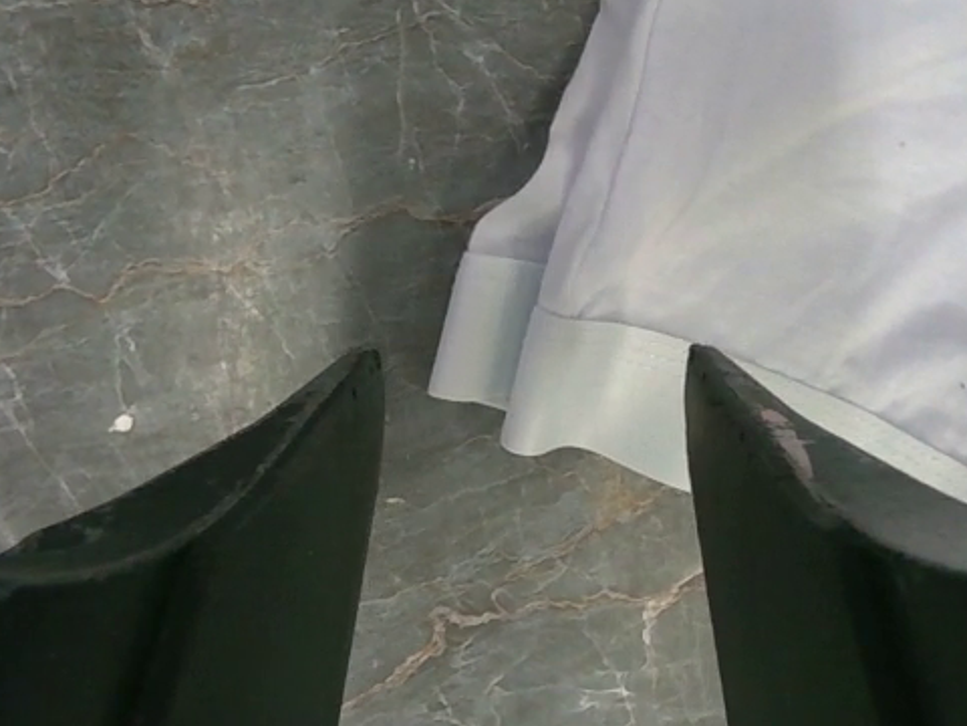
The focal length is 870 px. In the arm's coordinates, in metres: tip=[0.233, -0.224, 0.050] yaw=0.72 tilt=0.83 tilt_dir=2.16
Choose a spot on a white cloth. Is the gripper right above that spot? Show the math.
White cloth: pixel (853, 192)
Where the gripper would land: (510, 340)
Gap right in the picture ≈ 0.077 m
Gap up in the picture ≈ 0.031 m
Picture right, in the arm's axes = (cos(yaw), sin(yaw)) = (cos(0.72), sin(0.72)) = (0.752, 0.659)
Picture up, in the arm's axes = (-sin(yaw), cos(yaw)) = (-0.659, 0.752)
Move = gap right × picture right + gap up × picture up = 0.077 × (0.752, 0.659) + 0.031 × (-0.659, 0.752) = (0.037, 0.074) m
Target = tip + move = (0.233, -0.224) + (0.037, 0.074) = (0.270, -0.150) m
Distance to move = √(0.037² + 0.074²) = 0.083 m
Lined up (within 0.02 m)? 0.083 ≥ 0.02, so no
